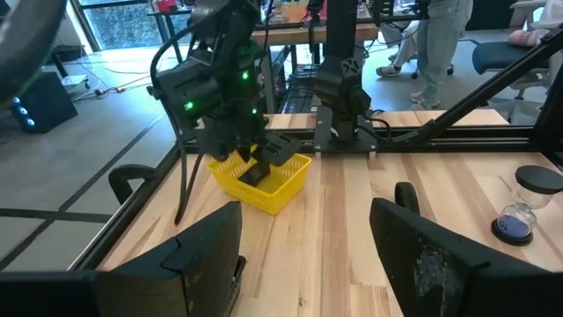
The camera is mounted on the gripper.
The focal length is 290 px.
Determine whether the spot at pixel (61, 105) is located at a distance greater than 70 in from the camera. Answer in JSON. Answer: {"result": true}
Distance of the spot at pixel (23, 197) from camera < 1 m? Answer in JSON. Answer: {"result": false}
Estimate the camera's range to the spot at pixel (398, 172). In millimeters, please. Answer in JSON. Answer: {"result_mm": 522}
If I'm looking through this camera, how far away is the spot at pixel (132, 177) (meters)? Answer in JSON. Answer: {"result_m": 0.550}
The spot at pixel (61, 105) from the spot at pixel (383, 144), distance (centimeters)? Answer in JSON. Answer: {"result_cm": 371.4}
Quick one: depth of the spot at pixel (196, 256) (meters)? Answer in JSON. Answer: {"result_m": 0.064}
